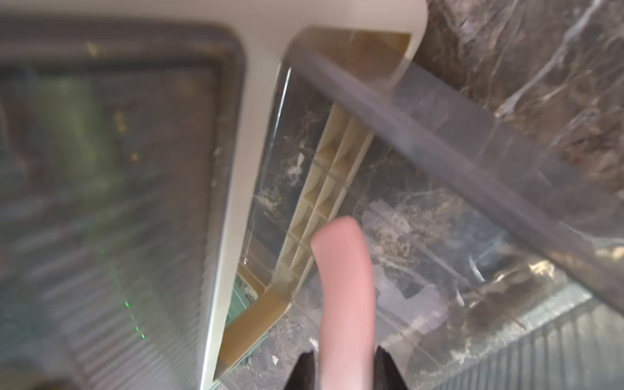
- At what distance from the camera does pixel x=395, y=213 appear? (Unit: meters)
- roughly 0.147 meters
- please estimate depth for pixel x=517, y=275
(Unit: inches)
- roughly 4.6 inches
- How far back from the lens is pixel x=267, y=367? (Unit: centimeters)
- roughly 32.7 centimeters
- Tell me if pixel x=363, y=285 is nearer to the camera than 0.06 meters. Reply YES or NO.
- NO
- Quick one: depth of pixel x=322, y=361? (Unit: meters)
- roughly 0.093 meters
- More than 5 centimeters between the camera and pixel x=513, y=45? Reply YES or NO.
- YES
